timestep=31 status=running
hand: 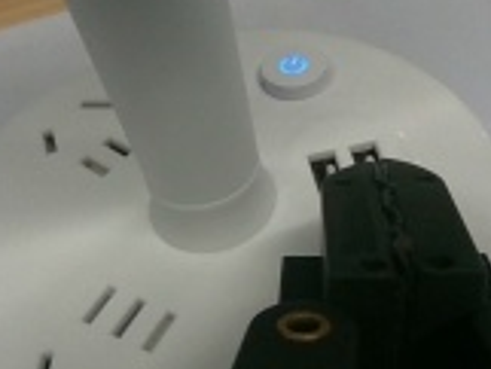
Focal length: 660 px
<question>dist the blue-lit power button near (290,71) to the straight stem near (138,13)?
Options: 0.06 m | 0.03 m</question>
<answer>0.06 m</answer>
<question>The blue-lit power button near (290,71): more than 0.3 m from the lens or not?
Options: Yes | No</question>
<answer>No</answer>
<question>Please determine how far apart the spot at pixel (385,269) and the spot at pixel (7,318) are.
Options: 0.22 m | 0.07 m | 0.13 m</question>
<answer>0.07 m</answer>
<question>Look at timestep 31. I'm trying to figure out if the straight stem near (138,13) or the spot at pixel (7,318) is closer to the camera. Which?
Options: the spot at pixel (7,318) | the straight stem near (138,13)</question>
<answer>the straight stem near (138,13)</answer>
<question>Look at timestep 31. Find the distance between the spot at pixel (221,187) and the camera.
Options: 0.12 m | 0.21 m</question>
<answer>0.12 m</answer>
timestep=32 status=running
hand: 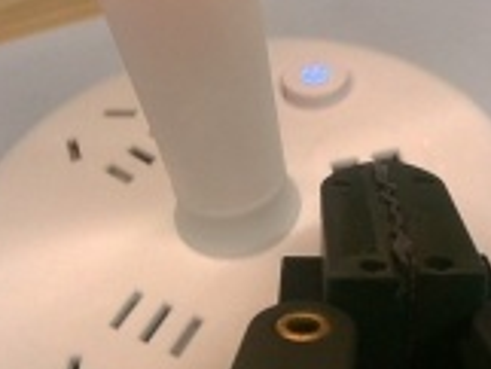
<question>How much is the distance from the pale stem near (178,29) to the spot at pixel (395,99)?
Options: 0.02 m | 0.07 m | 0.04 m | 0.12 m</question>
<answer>0.07 m</answer>
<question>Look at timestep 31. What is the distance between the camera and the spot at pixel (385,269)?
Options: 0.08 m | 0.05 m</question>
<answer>0.08 m</answer>
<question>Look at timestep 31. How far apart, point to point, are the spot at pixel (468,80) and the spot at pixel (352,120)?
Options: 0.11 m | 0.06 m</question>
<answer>0.06 m</answer>
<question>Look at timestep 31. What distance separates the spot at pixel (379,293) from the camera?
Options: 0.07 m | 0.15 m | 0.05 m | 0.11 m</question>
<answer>0.07 m</answer>
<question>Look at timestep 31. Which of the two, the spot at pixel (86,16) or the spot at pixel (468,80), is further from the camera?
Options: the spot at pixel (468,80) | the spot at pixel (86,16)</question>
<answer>the spot at pixel (468,80)</answer>
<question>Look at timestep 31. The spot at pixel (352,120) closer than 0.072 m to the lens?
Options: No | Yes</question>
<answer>No</answer>
